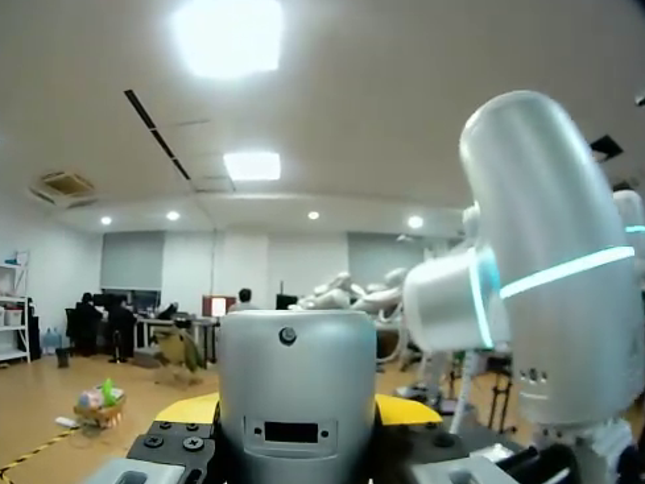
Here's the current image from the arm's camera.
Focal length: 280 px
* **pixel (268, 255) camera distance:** 4.7 m
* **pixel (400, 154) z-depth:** 2.8 m
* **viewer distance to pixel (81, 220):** 3.7 m
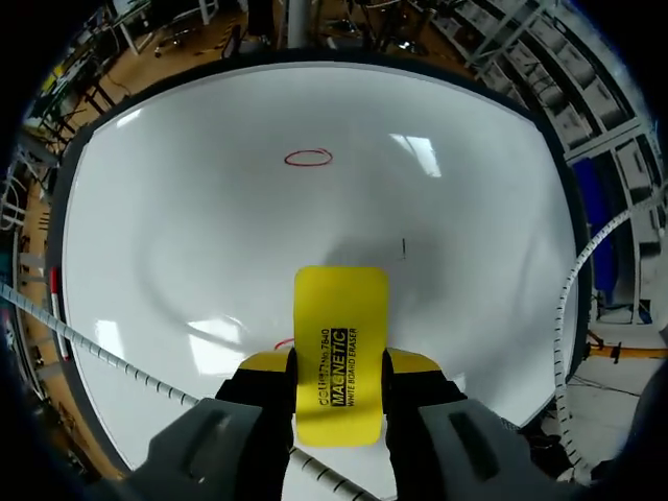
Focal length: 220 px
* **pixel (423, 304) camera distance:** 0.2 m
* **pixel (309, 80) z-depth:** 0.2 m
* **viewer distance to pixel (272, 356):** 0.1 m
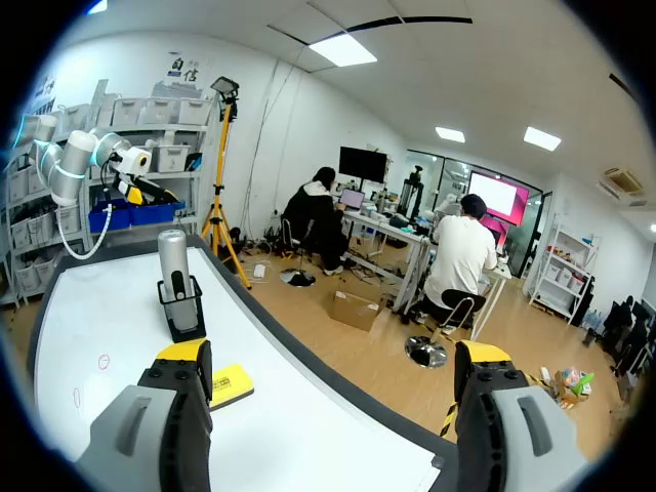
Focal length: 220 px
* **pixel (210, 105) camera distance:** 1.3 m
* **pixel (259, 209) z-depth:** 2.8 m
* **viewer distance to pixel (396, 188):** 5.5 m
